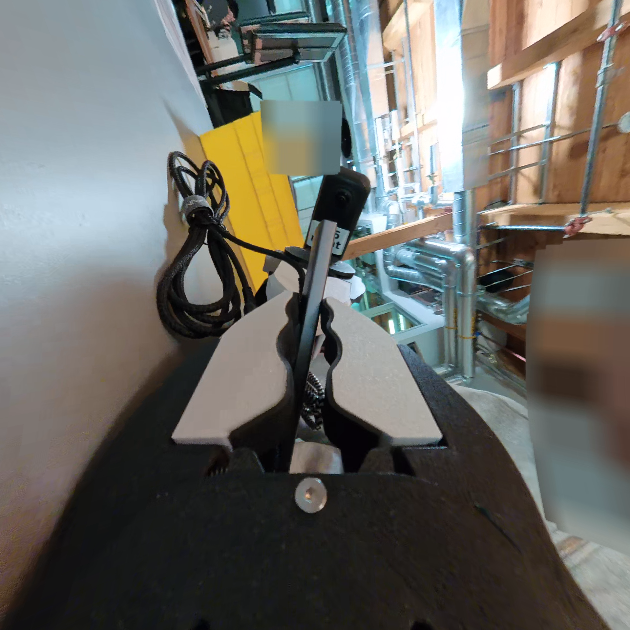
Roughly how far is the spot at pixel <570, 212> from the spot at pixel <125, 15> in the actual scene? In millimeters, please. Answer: 3022 mm
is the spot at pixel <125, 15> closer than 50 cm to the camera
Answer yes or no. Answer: yes
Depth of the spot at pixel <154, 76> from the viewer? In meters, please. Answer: 0.231 m
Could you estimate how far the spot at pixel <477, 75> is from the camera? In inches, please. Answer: 85.9 in
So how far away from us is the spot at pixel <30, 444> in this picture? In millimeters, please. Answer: 52 mm
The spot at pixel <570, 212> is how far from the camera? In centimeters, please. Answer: 215.2 cm
